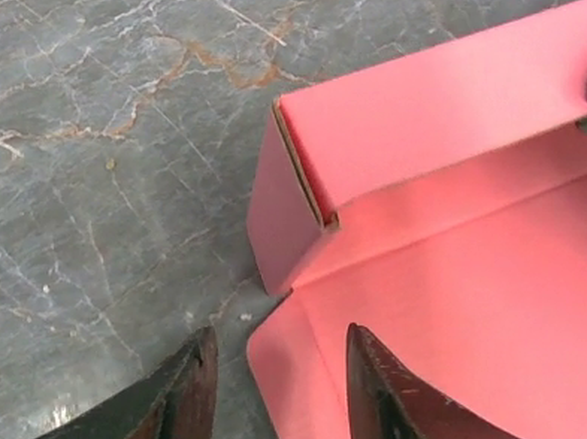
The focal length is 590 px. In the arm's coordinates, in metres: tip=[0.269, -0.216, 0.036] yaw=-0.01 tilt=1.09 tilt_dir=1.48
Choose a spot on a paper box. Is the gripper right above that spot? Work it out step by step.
Paper box: at (436, 208)
Going straight down, the gripper lands at: (268, 352)
Gap right in the image ≈ 0.054 m
Gap up in the image ≈ 0.046 m
Image right, in the arm's axes = (cos(yaw), sin(yaw)) = (cos(-0.01), sin(-0.01)) = (1.000, -0.010)
Image up, in the arm's axes = (-sin(yaw), cos(yaw)) = (0.010, 1.000)
Move = gap right × image right + gap up × image up = 0.054 × (1.000, -0.010) + 0.046 × (0.010, 1.000) = (0.054, 0.045) m
Target = tip + move = (0.269, -0.216) + (0.054, 0.045) = (0.323, -0.171) m
Distance to move = √(0.054² + 0.045²) = 0.070 m
Lined up (within 0.02 m)? 0.070 ≥ 0.02, so no
